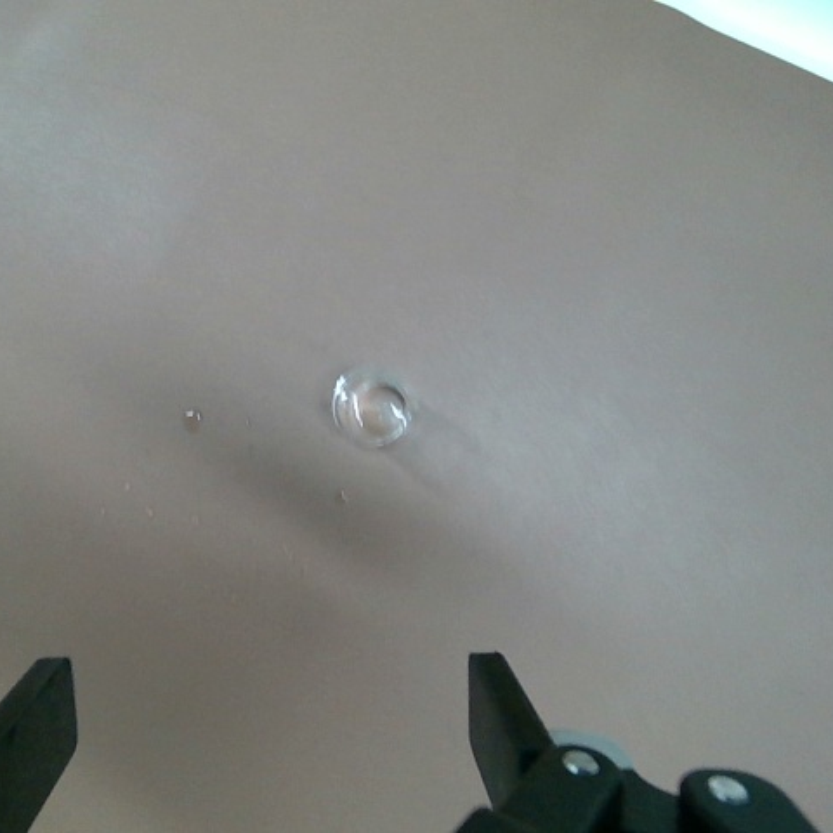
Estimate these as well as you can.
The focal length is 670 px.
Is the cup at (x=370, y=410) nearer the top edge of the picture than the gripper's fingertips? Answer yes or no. Yes
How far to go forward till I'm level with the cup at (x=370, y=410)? 0.328 m
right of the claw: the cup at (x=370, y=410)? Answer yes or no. Yes
